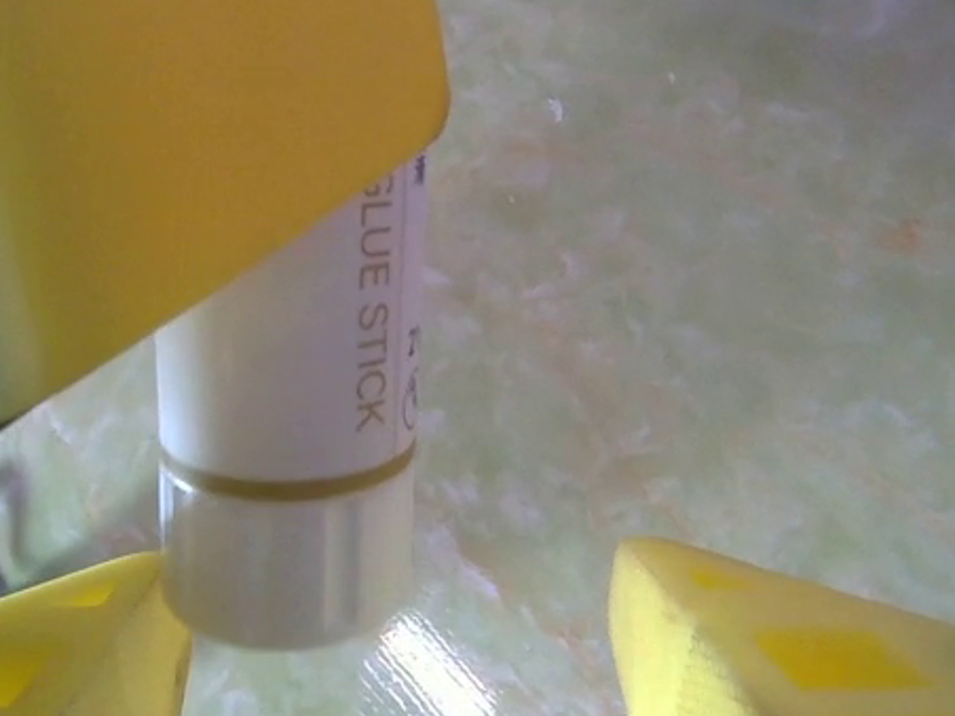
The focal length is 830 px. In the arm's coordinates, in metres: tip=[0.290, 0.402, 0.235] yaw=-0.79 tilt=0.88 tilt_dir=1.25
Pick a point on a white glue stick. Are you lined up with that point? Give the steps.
White glue stick: at (286, 374)
Where the gripper would land if it went straight down: (399, 583)
Gap right in the picture ~ 0.008 m, ignoring height (the point only appears left of the landing spot because of the viewpoint)
Gap up in the picture ~ 0.018 m
Picture right, in the arm's axes = (cos(yaw), sin(yaw)) = (cos(-0.79), sin(-0.79)) = (0.704, -0.710)
Picture up, in the arm's axes = (-sin(yaw), cos(yaw)) = (0.710, 0.704)
Move = gap right * picture right + gap up * picture up = 0.008 * (0.704, -0.710) + 0.018 * (0.710, 0.704) = (0.018, 0.007) m
Target = tip + move = (0.290, 0.402) + (0.018, 0.007) = (0.308, 0.409) m
Length of the move = sqrt(0.018**2 + 0.007**2) = 0.019 m
Lined up (within 0.02 m)? 0.019 < 0.02, so yes
